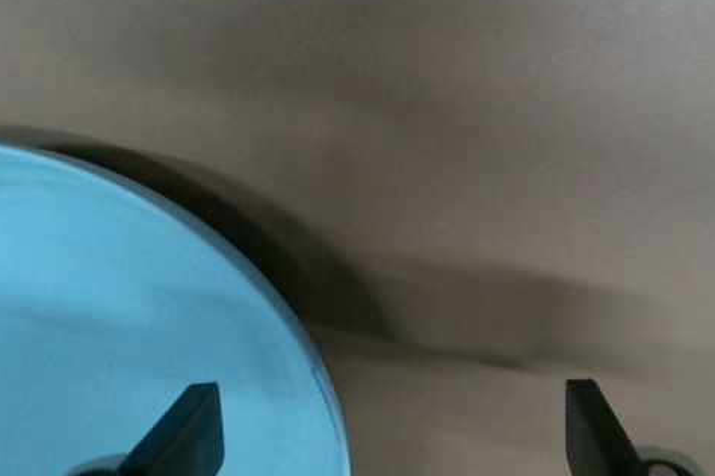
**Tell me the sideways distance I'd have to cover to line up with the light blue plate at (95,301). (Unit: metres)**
It's 0.096 metres left.

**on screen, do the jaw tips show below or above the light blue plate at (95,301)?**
The jaw tips appear below the light blue plate at (95,301) in the camera image.

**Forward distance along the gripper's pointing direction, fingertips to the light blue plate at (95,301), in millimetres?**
23 millimetres more.

